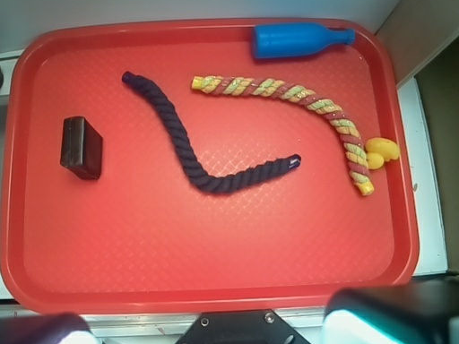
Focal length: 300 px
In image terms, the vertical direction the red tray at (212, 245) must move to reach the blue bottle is up.
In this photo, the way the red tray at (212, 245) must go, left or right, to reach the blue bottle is right.
